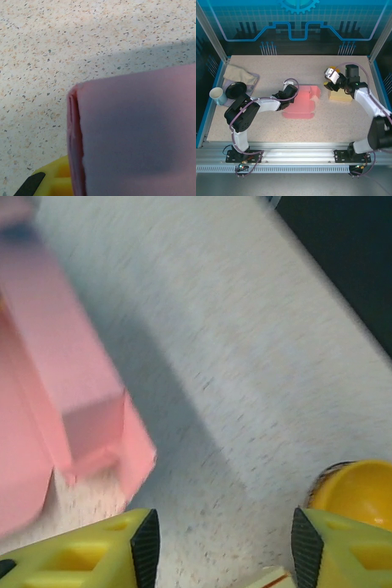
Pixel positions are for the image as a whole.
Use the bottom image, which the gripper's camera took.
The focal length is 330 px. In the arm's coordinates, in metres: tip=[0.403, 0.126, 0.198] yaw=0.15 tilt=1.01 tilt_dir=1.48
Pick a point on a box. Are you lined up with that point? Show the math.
Box: pixel (0, 450)
Where the gripper would land if lowered vertically: (139, 564)
Gap right in the picture ≈ -0.112 m
Gap up in the picture ≈ 0.075 m
Picture right, in the arm's axes = (cos(yaw), sin(yaw)) = (cos(0.15), sin(0.15)) = (0.989, 0.149)
Picture up, in the arm's axes = (-sin(yaw), cos(yaw)) = (-0.149, 0.989)
Move = gap right × picture right + gap up × picture up = -0.112 × (0.989, 0.149) + 0.075 × (-0.149, 0.989) = (-0.122, 0.057) m
Target = tip + move = (0.403, 0.126) + (-0.122, 0.057) = (0.281, 0.183) m
Length of the move = √((-0.122)² + 0.057²) = 0.135 m
Lined up (within 0.02 m)? 0.135 ≥ 0.02, so no
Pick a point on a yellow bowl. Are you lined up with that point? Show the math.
Yellow bowl: pixel (377, 505)
Where the gripper would land if lowered vertically: (139, 564)
Gap right in the picture ≈ 0.182 m
Gap up in the picture ≈ 0.043 m
Picture right, in the arm's axes = (cos(yaw), sin(yaw)) = (cos(0.15), sin(0.15)) = (0.989, 0.149)
Picture up, in the arm's axes = (-sin(yaw), cos(yaw)) = (-0.149, 0.989)
Move = gap right × picture right + gap up × picture up = 0.182 × (0.989, 0.149) + 0.043 × (-0.149, 0.989) = (0.174, 0.070) m
Target = tip + move = (0.403, 0.126) + (0.174, 0.070) = (0.577, 0.196) m
Length of the move = √(0.174² + 0.070²) = 0.188 m
Lined up (within 0.02 m)? 0.188 ≥ 0.02, so no
